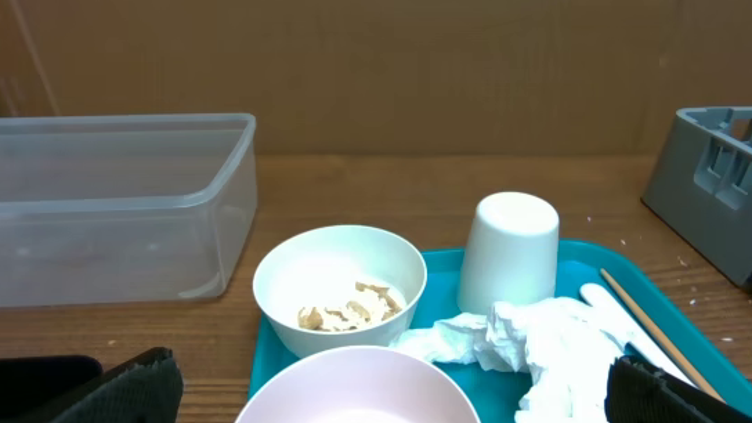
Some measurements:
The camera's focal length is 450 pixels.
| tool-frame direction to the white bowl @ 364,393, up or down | down |
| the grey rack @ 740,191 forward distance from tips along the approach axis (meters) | 0.281 |
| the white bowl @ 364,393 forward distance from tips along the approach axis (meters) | 0.112 |
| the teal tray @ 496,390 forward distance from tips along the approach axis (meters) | 0.136 |
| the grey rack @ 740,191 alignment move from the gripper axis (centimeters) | right 29.6; down 7.8 |
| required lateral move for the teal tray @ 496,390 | right |
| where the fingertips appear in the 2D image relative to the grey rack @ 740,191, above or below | below |
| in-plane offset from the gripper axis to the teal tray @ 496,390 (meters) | right 0.065; down 0.154 |
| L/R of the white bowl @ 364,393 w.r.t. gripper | left |
